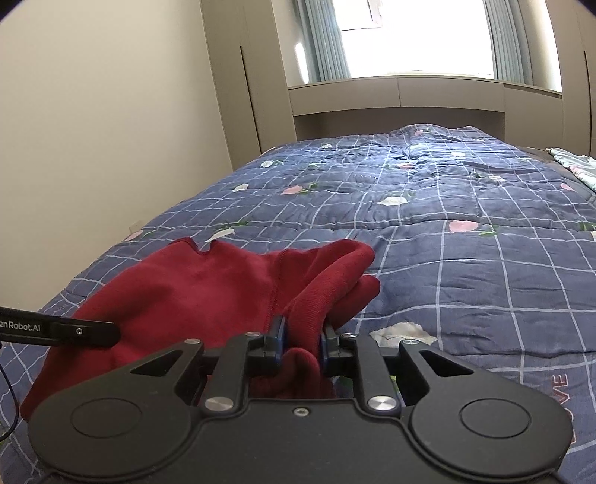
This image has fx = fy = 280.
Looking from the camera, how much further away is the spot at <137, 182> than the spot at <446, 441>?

About 121.2 cm

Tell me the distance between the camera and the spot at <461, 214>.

About 34.9 cm

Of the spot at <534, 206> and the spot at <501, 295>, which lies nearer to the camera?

The spot at <501, 295>

